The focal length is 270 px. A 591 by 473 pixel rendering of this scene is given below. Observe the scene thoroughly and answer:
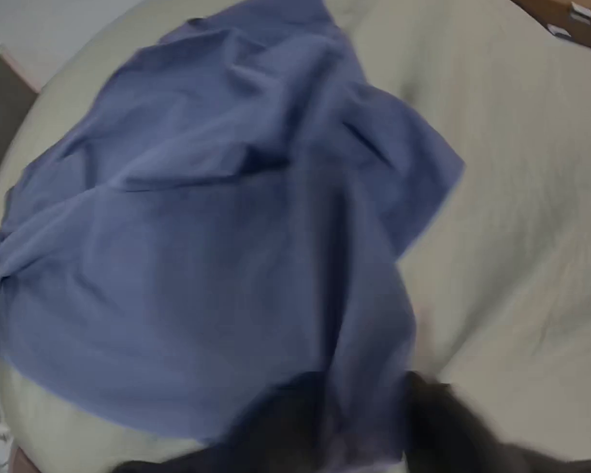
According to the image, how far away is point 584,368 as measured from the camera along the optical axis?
0.226 ft

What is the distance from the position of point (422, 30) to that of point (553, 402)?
0.277 m

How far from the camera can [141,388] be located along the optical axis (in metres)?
0.175

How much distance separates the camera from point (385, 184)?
0.576 feet

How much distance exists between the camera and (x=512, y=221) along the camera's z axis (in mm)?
106

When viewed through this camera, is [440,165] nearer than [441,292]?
No

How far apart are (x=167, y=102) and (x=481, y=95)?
24.4cm

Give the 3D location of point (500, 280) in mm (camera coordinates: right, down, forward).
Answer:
(92, 19, 99)

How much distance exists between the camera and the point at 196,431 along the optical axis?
161 millimetres

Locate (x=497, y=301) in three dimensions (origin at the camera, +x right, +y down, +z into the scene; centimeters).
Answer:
(8.9, 2.8, 9.7)

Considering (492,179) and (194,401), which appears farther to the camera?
(194,401)

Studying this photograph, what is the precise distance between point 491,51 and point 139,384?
38.5 centimetres

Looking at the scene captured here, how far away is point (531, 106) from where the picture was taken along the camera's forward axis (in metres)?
0.126

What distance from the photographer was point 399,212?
0.562ft

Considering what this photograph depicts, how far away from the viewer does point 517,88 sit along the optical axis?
134 mm

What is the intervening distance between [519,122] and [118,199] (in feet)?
1.024

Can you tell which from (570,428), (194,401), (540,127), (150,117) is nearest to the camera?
(570,428)

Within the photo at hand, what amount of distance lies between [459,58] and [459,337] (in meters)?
0.197

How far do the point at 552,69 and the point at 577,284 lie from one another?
19.6 centimetres

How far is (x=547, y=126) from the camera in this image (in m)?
0.118

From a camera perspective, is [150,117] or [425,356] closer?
[425,356]

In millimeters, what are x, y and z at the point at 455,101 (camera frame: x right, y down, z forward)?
(95, -88, 139)

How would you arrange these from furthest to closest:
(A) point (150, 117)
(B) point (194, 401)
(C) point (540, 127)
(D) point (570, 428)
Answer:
1. (A) point (150, 117)
2. (B) point (194, 401)
3. (C) point (540, 127)
4. (D) point (570, 428)
